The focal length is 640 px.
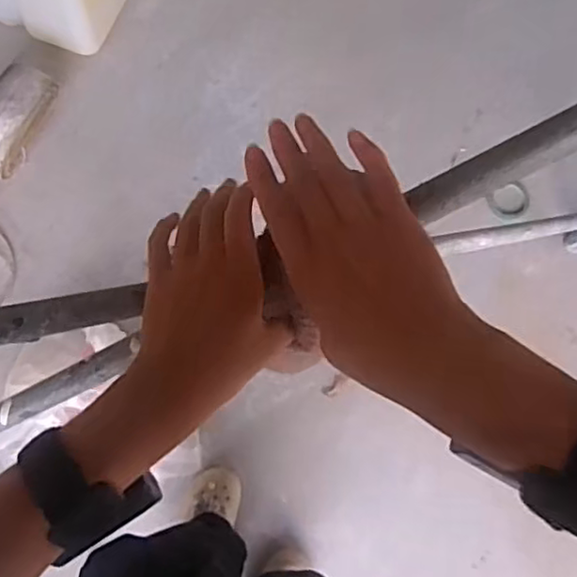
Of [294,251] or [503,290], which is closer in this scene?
[294,251]

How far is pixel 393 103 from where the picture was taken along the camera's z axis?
1725 mm

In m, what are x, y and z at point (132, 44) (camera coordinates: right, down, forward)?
(-0.385, -0.601, 1.473)

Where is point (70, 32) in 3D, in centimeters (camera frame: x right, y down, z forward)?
(-50.1, -59.0, 136.2)

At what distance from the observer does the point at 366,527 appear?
1413 millimetres

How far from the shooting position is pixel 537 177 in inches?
59.65

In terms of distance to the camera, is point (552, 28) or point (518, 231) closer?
point (518, 231)

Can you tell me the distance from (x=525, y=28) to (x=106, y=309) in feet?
5.41

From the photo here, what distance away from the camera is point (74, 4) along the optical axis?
50.67 inches

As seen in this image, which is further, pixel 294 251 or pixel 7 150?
pixel 7 150

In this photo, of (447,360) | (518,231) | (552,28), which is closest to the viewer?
(447,360)

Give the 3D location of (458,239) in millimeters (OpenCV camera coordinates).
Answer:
(175, -55, 688)

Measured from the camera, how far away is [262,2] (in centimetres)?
156.7

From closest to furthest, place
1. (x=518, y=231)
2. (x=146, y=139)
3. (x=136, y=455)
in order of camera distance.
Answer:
(x=136, y=455) < (x=518, y=231) < (x=146, y=139)

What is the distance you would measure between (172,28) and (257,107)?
0.29 metres

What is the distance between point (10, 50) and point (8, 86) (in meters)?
0.28

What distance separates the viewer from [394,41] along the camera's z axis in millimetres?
1587

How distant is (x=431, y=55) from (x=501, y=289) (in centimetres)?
63.7

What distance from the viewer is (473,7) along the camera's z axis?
1659 millimetres

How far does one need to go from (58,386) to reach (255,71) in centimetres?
126.4

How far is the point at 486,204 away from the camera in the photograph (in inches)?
60.59

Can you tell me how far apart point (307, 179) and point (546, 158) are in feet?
0.40

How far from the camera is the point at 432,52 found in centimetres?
168.6
